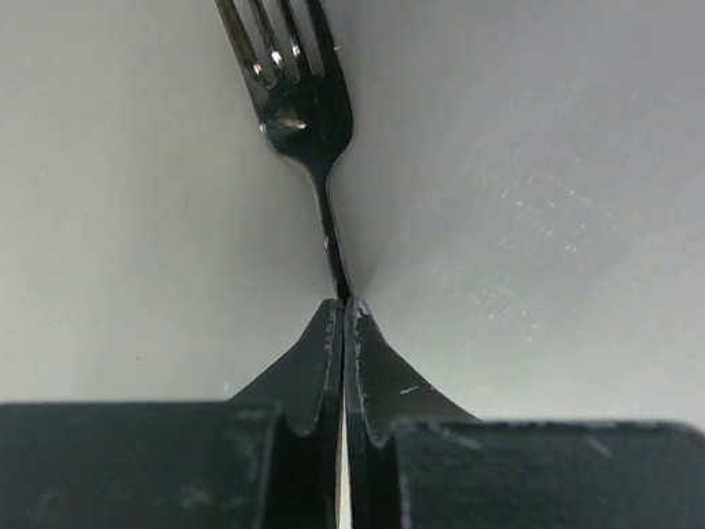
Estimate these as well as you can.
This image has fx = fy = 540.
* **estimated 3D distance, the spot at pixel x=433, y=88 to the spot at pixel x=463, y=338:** 0.073 m
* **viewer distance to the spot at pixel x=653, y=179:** 0.131 m
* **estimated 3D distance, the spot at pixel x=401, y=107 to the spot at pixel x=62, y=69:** 0.085 m
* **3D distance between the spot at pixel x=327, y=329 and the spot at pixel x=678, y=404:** 0.117 m
